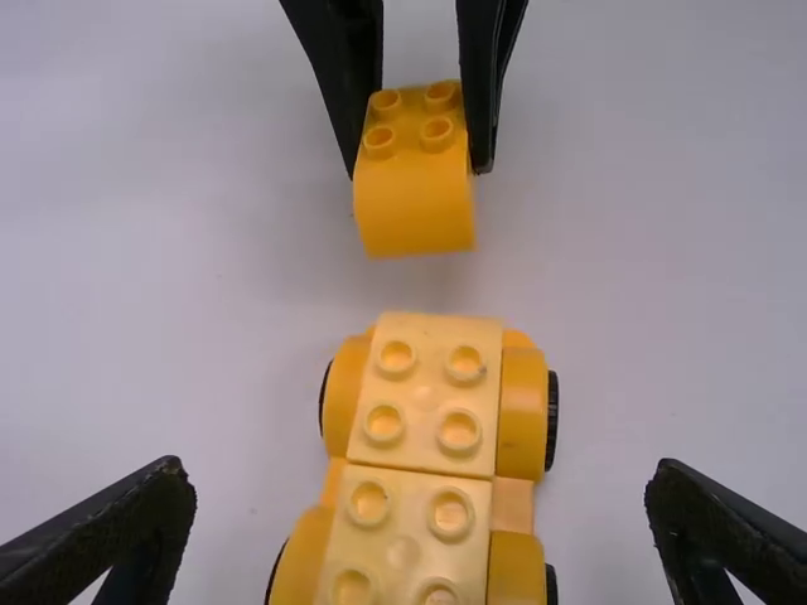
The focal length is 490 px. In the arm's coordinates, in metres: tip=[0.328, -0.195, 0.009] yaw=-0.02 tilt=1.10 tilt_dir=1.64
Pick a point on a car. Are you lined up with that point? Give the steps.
Car: pixel (428, 453)
Where the gripper would land if it went straight down: (422, 495)
Offset right in the image ≈ 0.001 m
Offset up in the image ≈ 0.009 m
Image right, in the arm's axes = (cos(yaw), sin(yaw)) = (cos(-0.02), sin(-0.02)) = (1.000, -0.020)
Image up, in the arm's axes = (-sin(yaw), cos(yaw)) = (0.020, 1.000)
Move = offset right × image right + offset up × image up = 0.001 × (1.000, -0.020) + 0.009 × (0.020, 1.000) = (0.001, 0.009) m
Target = tip + move = (0.328, -0.195) + (0.001, 0.009) = (0.329, -0.186) m
Length of the move = √(0.001² + 0.009²) = 0.009 m
Lined up (within 0.02 m)? 0.009 < 0.02, so yes
